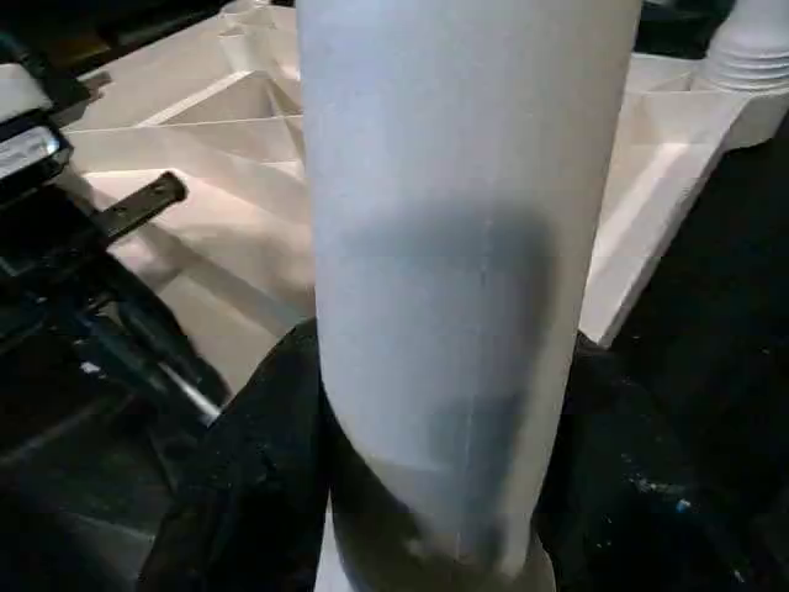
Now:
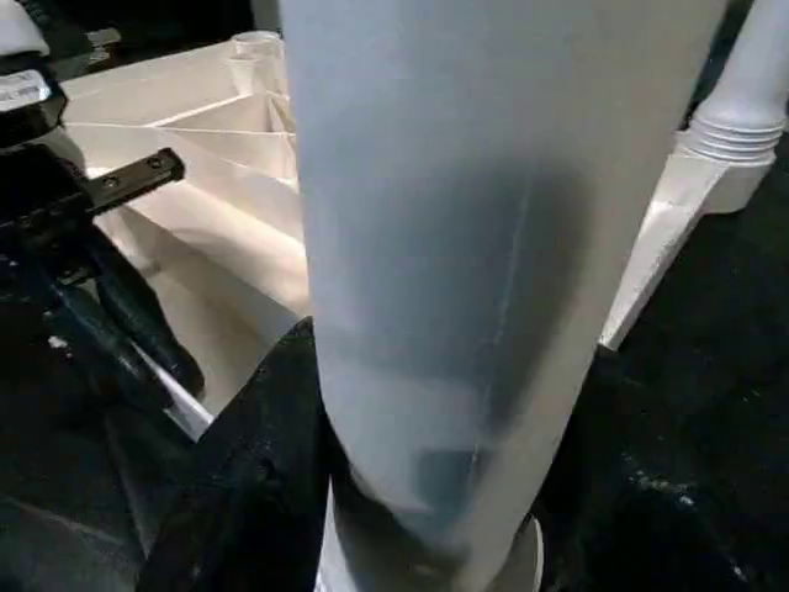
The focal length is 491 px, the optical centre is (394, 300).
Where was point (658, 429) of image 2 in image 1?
on the gripper
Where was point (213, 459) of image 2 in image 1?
on the gripper
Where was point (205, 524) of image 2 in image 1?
on the gripper
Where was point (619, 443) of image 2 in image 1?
on the gripper
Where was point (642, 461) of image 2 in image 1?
on the gripper
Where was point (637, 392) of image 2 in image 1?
on the gripper
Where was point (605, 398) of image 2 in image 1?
on the gripper
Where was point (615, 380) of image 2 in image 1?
on the gripper
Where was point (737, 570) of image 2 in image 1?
on the gripper
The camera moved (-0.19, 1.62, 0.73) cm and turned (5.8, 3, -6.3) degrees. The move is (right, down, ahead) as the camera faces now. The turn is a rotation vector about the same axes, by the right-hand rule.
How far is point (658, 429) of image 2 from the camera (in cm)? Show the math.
Match in image 1: it moves with the camera, so can't triangulate
Depth ≈ 6.6 cm
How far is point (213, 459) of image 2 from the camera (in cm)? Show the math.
Match in image 1: it moves with the camera, so can't triangulate
Depth ≈ 6.2 cm
